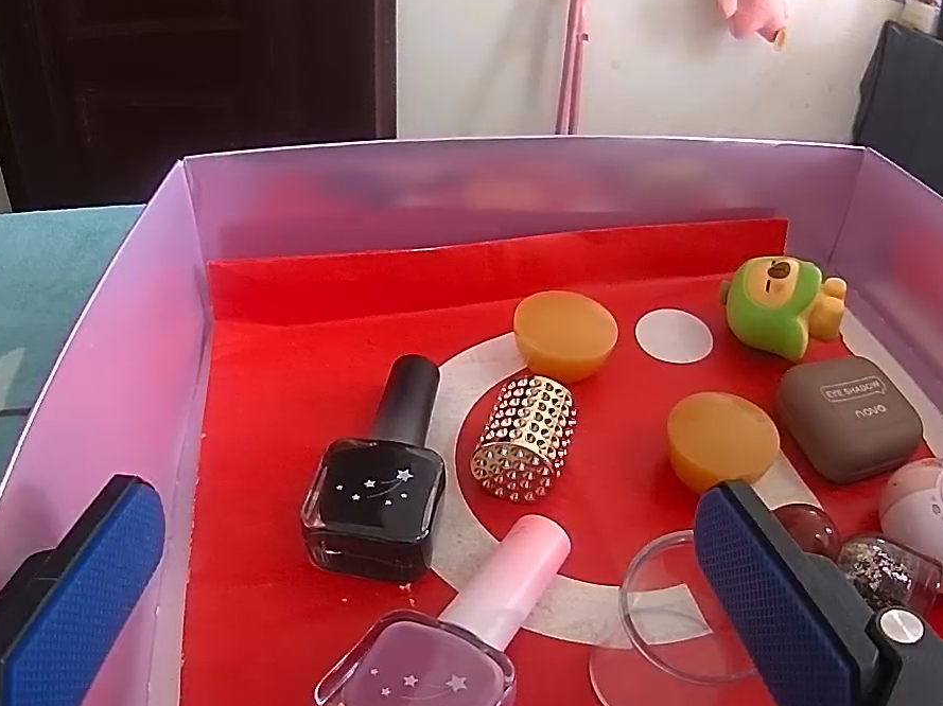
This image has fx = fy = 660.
Operator: Quick one: tapping the brown compact to move it nearer the studded gold cylinder @ [525, 440]. right or left side, as seen in the image?
Robot: Right
Operator: From the viewpoint of someone looking out from the camera, is the brown compact on their left or right?
Robot: Right
Operator: If the studded gold cylinder @ [525, 440] and the green toy traded places, would the green toy end up to the right or left of the studded gold cylinder @ [525, 440]?
Robot: Left
Operator: Would it be wrong to say the part of the pink box @ [81, 353] is in the left half of the picture?
Robot: No
Operator: If paint floods the photo upward from the bottom, does the green toy stay clear of it longer than the studded gold cylinder @ [525, 440]?
Robot: Yes
